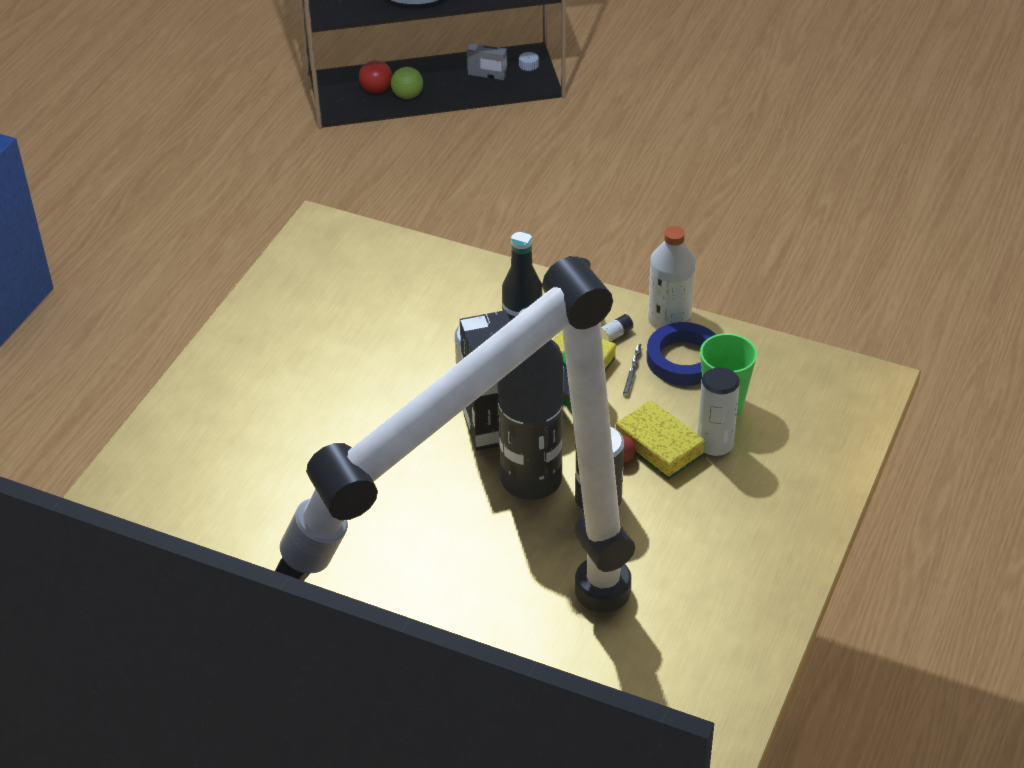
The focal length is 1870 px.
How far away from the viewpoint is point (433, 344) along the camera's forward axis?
9.403 feet

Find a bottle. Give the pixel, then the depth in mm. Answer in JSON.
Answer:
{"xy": [671, 280], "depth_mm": 2803}

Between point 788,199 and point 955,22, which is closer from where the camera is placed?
point 788,199

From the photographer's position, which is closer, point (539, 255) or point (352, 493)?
point (352, 493)

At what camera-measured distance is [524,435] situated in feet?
8.352

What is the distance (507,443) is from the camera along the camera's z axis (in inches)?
101.41

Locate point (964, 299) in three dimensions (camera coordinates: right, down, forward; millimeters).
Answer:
(925, -173, 3829)

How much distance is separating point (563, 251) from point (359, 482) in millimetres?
2025

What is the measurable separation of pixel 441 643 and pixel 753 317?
2037mm

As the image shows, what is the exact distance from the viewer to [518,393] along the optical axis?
2.492 m

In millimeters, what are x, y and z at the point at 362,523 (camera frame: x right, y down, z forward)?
(-208, 194, 2609)

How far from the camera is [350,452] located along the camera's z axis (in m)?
2.015

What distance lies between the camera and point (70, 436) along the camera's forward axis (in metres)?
3.589

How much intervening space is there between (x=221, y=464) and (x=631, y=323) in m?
0.658

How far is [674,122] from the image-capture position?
427.2 centimetres

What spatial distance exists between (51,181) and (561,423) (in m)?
1.983

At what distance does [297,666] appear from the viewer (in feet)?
6.632

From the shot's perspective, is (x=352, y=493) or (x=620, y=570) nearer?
(x=352, y=493)
